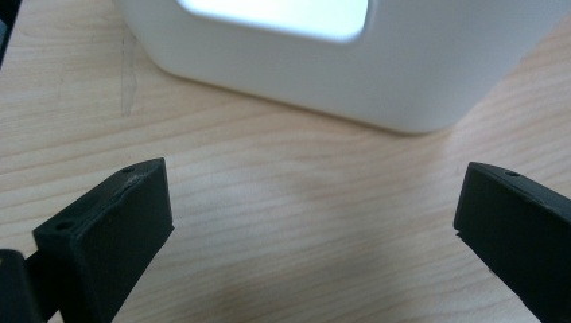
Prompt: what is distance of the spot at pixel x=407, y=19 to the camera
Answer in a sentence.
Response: In camera coordinates, the spot at pixel x=407, y=19 has a depth of 88 mm.

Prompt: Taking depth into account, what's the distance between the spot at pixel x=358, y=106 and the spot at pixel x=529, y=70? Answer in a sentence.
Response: The segment joining the spot at pixel x=358, y=106 and the spot at pixel x=529, y=70 has a length of 108 mm.

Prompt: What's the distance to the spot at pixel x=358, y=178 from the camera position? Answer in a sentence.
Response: From where the picture was taken, the spot at pixel x=358, y=178 is about 137 mm away.

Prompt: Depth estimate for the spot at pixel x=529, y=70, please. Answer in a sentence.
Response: The depth of the spot at pixel x=529, y=70 is 161 mm.

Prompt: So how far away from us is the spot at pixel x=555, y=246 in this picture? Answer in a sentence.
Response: The depth of the spot at pixel x=555, y=246 is 61 mm.

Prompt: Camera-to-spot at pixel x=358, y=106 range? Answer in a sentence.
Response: The z-distance from the camera to the spot at pixel x=358, y=106 is 135 mm.

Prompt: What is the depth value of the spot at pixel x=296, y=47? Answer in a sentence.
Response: Seen from the camera, the spot at pixel x=296, y=47 lies at a depth of 114 mm.

